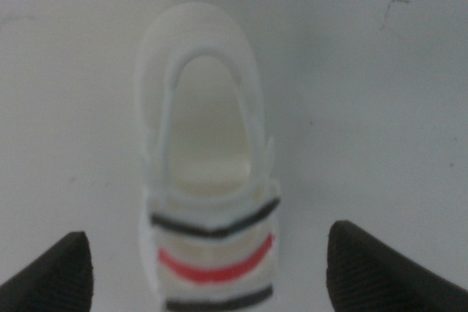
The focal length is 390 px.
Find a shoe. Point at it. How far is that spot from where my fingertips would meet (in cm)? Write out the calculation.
Where the fingertips would meet: pixel (213, 258), depth ≈ 11.9 cm
Shoe: pixel (209, 228), depth ≈ 17.3 cm
Forward = object depth − fingertip depth = 17.3 − 11.9 = 5.4 cm
Right of the fingertips ≈ 0.0 cm
Down from the fingertips ≈ 0.1 cm
Straight-line distance = √(forward² + right² + down²) = √(5.4² + 0.0² + 0.1²) = 5.4 cm
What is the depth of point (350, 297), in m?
0.10
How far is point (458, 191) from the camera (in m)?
0.19
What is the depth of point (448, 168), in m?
0.18
